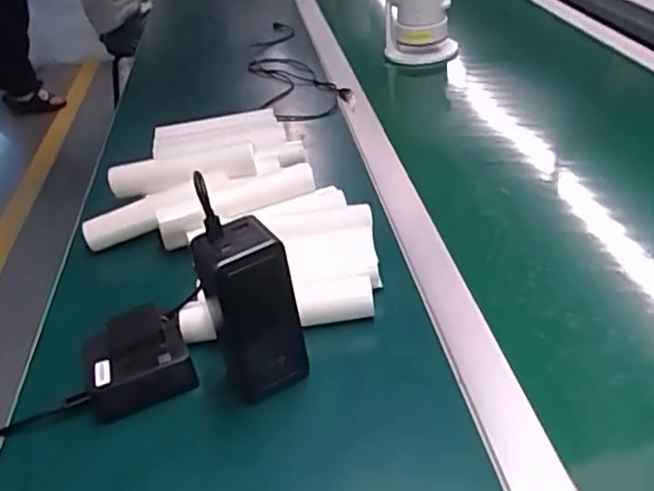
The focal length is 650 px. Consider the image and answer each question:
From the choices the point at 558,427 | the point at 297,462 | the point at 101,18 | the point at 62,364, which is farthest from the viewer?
the point at 101,18

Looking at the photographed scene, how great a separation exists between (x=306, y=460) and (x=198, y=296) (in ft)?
0.533

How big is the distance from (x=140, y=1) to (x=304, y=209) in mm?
1717

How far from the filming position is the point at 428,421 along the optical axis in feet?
1.649

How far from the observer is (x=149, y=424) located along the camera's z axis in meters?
0.506

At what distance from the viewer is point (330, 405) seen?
52.8cm

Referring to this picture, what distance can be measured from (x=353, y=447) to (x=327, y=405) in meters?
0.039

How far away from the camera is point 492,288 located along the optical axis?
0.578 m

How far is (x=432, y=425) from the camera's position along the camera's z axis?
1.643ft

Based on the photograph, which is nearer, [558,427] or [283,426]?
[558,427]

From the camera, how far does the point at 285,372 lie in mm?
490

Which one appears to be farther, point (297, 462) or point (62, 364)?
point (62, 364)

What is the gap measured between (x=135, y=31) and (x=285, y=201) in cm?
166.1

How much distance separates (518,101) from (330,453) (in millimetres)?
1455

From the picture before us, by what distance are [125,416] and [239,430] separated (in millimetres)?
90

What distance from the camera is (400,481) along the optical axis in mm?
503

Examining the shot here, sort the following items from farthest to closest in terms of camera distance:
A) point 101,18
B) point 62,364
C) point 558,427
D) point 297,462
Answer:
1. point 101,18
2. point 62,364
3. point 297,462
4. point 558,427

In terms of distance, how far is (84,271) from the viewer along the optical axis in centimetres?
66.5

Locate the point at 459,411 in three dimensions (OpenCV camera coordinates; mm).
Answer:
(101, 127, 494)

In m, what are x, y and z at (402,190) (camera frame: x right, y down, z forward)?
(0.089, -0.065, 0.763)

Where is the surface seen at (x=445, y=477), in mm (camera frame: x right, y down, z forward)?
(90, 175, 490)

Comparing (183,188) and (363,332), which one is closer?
(363,332)

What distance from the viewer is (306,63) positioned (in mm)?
1114
